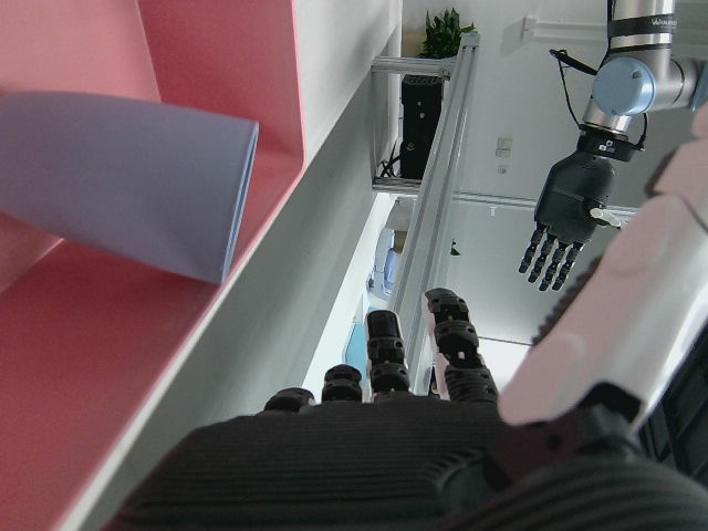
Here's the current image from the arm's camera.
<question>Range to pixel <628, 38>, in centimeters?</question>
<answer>approximately 68 centimeters</answer>
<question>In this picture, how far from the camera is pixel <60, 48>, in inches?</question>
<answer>approximately 11 inches</answer>
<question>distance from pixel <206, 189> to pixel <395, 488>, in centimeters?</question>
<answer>approximately 20 centimeters</answer>
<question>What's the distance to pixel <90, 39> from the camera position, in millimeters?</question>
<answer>approximately 290 millimeters</answer>
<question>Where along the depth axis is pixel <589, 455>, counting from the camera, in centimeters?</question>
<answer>approximately 7 centimeters</answer>
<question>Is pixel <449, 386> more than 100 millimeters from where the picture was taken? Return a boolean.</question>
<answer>true</answer>
